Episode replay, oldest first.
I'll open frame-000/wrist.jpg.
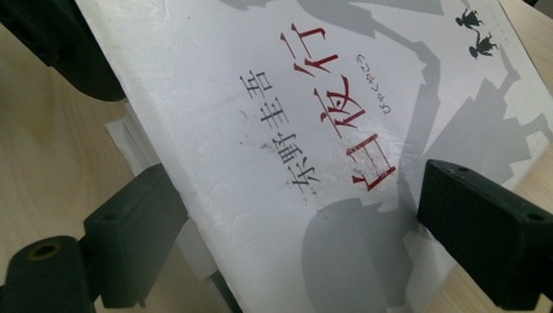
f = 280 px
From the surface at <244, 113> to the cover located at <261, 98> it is 7mm.
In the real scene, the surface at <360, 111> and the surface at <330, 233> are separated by 44mm, point to point.
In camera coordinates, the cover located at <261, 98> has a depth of 86mm.
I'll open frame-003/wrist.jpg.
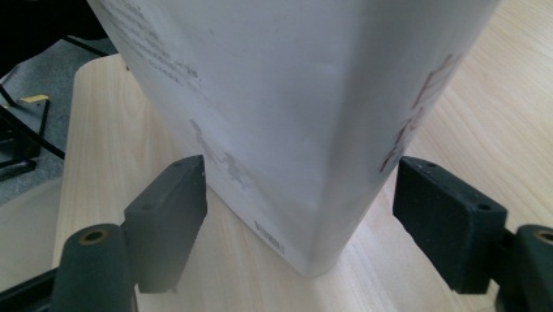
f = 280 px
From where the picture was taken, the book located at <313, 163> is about 86mm away.
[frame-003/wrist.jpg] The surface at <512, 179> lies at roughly 224mm from the camera.
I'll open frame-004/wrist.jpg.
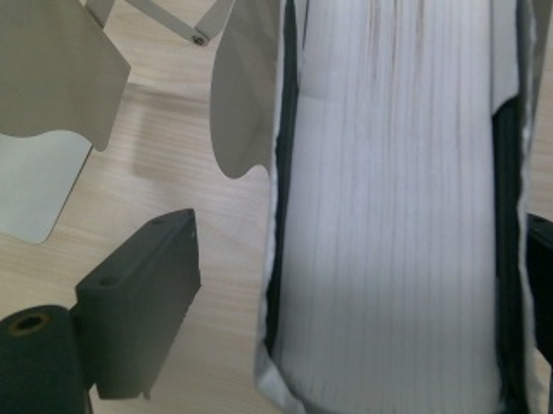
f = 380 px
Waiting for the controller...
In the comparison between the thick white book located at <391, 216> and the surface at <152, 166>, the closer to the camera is the thick white book located at <391, 216>.
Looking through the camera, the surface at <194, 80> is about 316mm away.
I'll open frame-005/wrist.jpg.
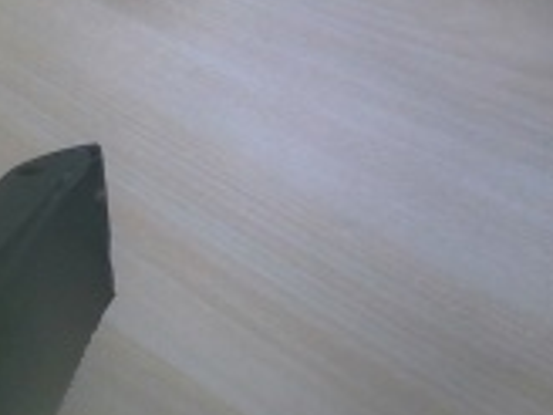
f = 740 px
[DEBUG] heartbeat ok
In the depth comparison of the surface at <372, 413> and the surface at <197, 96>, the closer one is the surface at <372, 413>.
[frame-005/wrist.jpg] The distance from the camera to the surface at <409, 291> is 192mm.
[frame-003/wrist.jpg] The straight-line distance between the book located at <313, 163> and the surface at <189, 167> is 39mm.
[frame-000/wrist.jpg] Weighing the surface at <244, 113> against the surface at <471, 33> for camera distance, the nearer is the surface at <244, 113>.
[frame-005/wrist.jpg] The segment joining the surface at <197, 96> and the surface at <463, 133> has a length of 80mm.
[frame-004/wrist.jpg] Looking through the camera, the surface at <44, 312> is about 67mm away.
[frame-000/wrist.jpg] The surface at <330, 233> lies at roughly 89mm from the camera.
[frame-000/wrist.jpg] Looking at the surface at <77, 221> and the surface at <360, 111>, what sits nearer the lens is the surface at <360, 111>.
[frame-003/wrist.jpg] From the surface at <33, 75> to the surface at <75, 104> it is 1495mm.
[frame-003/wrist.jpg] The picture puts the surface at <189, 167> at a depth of 90mm.
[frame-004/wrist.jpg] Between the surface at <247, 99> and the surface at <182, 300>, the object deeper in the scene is the surface at <247, 99>.
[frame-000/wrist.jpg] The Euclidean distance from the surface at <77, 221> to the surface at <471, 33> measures 206mm.
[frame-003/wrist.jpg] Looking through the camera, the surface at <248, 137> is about 103mm away.
